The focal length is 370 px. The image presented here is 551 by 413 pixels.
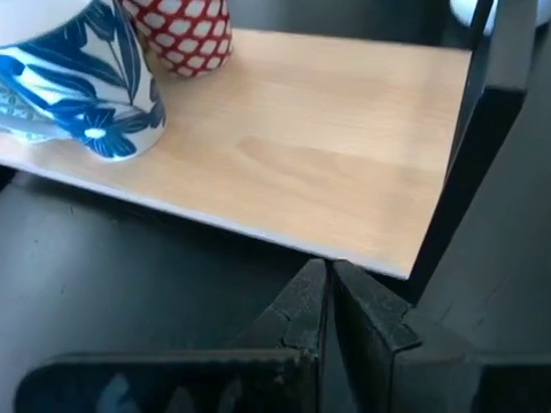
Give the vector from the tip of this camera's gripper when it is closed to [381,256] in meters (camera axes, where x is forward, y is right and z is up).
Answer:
(0.107, 0.047, -0.009)

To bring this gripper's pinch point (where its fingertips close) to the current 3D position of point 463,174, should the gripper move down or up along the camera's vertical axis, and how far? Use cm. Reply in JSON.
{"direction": "up", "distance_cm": 3.2}

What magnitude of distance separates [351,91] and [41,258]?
28.9 cm

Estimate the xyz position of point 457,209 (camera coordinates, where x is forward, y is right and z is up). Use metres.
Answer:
(0.149, 0.075, -0.001)

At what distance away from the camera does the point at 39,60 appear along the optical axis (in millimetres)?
211

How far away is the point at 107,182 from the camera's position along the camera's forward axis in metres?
0.286

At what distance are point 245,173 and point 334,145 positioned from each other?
0.067 metres

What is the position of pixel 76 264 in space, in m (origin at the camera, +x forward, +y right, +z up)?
(0.306, -0.160, -0.047)

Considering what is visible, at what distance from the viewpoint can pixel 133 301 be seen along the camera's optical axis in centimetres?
28.0

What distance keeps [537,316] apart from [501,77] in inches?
7.41

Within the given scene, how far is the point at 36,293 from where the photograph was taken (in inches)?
11.77

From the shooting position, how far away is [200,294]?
0.272 metres

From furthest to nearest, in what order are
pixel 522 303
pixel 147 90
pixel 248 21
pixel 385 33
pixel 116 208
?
pixel 248 21 > pixel 385 33 > pixel 116 208 > pixel 147 90 > pixel 522 303

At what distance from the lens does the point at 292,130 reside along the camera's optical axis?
28.0 centimetres

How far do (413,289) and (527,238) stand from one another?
9.6 cm

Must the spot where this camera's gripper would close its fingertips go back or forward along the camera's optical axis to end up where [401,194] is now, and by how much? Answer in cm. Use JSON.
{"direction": "forward", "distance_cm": 12.6}

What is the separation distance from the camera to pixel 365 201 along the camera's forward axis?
0.236 m

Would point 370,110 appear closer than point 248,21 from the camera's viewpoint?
Yes

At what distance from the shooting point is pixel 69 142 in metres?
0.317

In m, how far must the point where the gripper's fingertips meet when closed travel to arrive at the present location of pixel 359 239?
0.120

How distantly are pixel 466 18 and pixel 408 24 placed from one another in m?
0.061

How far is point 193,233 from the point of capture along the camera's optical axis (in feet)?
0.991

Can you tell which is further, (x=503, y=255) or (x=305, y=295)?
(x=503, y=255)

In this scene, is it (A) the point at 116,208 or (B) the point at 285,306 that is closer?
(B) the point at 285,306

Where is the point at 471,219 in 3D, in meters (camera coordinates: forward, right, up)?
(0.263, 0.143, -0.010)

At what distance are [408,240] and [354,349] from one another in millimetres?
152

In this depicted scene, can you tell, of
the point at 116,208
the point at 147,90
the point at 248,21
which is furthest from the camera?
the point at 248,21
